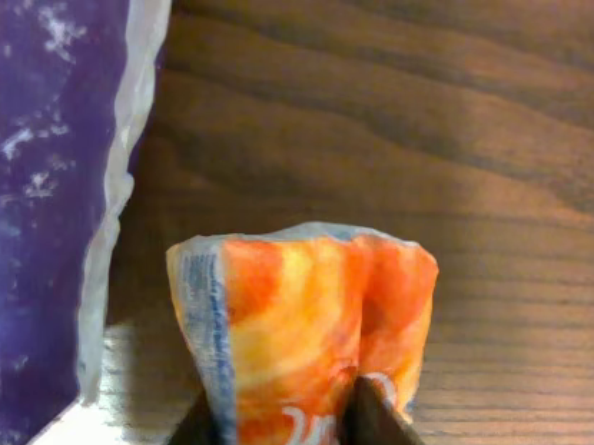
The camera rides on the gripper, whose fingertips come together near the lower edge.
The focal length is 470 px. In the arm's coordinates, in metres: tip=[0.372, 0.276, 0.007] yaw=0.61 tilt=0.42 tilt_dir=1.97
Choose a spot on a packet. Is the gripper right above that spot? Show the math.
Packet: at (302, 299)
Going straight down, the gripper lands at: (276, 425)
Gap right in the image: about 0.002 m
Gap up in the image: about 0.028 m
Image right, in the arm's axes = (cos(yaw), sin(yaw)) = (cos(0.61), sin(0.61)) = (0.820, 0.573)
Image up, in the arm's axes = (-sin(yaw), cos(yaw)) = (-0.573, 0.820)
Move = gap right * image right + gap up * image up = 0.002 * (0.820, 0.573) + 0.028 * (-0.573, 0.820) = (-0.014, 0.024) m
Goal = tip + move = (0.372, 0.276) + (-0.014, 0.024) = (0.358, 0.300) m
Distance to move = sqrt((-0.014)^2 + 0.024^2) = 0.028 m
Lined up (within 0.02 m)? 0.028 >= 0.02, so no
